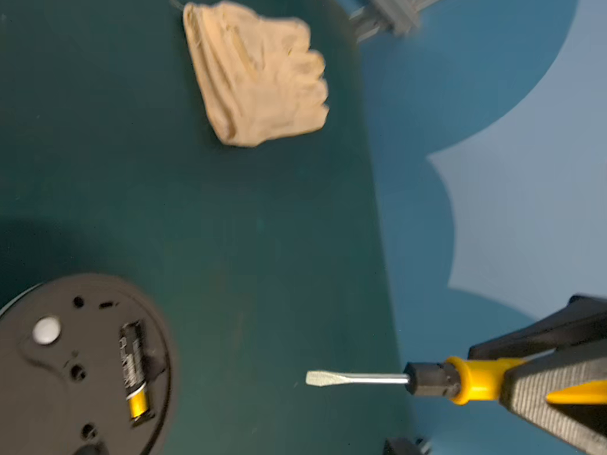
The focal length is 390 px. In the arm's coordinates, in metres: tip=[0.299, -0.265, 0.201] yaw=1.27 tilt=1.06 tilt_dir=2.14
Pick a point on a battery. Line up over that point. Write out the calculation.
Battery: pixel (131, 351)
Going straight down, the gripper lands at: (32, 392)
Offset right in the image ≈ 0.052 m
Offset up in the image ≈ 0.015 m
Image right, in the arm's axes = (cos(yaw), sin(yaw)) = (cos(1.27), sin(1.27)) = (0.296, 0.955)
Image up, in the arm's axes = (-sin(yaw), cos(yaw)) = (-0.955, 0.296)
Move = offset right × image right + offset up × image up = 0.052 × (0.296, 0.955) + 0.015 × (-0.955, 0.296) = (0.001, 0.054) m
Goal = tip + move = (0.299, -0.265) + (0.001, 0.054) = (0.300, -0.211) m
Length of the move = √(0.001² + 0.054²) = 0.054 m
Lined up already (within 0.02 m)? 0.054 ≥ 0.02, so no
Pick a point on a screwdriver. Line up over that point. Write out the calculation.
Screwdriver: pixel (463, 380)
Going straight down, the gripper lands at: (32, 392)
Offset right in the image ≈ 0.107 m
Offset up in the image ≈ 0.006 m
Image right, in the arm's axes = (cos(yaw), sin(yaw)) = (cos(1.27), sin(1.27)) = (0.296, 0.955)
Image up, in the arm's axes = (-sin(yaw), cos(yaw)) = (-0.955, 0.296)
Move = offset right × image right + offset up × image up = 0.107 × (0.296, 0.955) + 0.006 × (-0.955, 0.296) = (0.026, 0.104) m
Goal = tip + move = (0.299, -0.265) + (0.026, 0.104) = (0.325, -0.161) m
Length of the move = √(0.026² + 0.104²) = 0.107 m
Lined up already (within 0.02 m)? 0.107 ≥ 0.02, so no
